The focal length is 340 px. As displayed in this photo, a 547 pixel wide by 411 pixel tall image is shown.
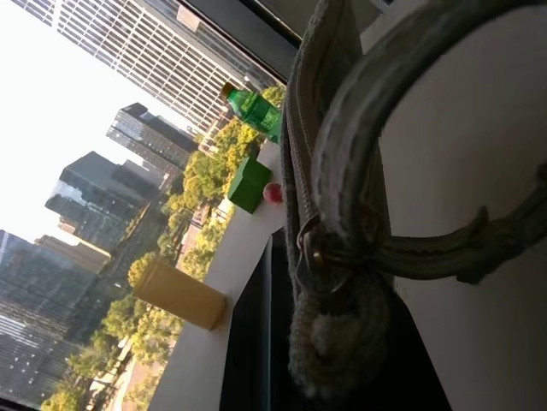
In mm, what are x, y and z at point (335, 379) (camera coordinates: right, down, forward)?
(11, 32, 62)

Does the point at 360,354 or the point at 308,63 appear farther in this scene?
the point at 308,63

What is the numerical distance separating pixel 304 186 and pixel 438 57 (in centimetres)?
3.5

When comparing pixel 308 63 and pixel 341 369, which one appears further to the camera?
pixel 308 63

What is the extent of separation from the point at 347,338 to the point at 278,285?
17 millimetres

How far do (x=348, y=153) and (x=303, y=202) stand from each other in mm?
16

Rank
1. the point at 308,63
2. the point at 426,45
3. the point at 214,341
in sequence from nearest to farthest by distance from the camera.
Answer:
1. the point at 426,45
2. the point at 308,63
3. the point at 214,341

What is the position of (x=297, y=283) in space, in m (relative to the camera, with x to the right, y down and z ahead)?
(0.004, 0.015, 0.065)

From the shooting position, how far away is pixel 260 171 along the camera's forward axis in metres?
0.65

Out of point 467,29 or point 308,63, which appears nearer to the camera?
point 467,29

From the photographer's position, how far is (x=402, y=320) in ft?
0.22

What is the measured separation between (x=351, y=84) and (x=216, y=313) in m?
0.49

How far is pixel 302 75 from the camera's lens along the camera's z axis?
0.09 metres

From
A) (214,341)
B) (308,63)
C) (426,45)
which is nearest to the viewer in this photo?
(426,45)

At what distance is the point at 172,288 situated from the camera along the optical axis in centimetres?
47.6

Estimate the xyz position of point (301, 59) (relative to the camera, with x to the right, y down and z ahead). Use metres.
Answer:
(0.007, -0.042, 0.095)

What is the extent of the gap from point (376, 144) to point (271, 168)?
24.02 inches

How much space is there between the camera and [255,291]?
0.07 meters

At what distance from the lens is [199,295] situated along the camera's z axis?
1.615ft

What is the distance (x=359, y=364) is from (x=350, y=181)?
3.4cm

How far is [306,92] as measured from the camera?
89 mm

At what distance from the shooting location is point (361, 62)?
62mm

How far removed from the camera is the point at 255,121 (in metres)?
0.58
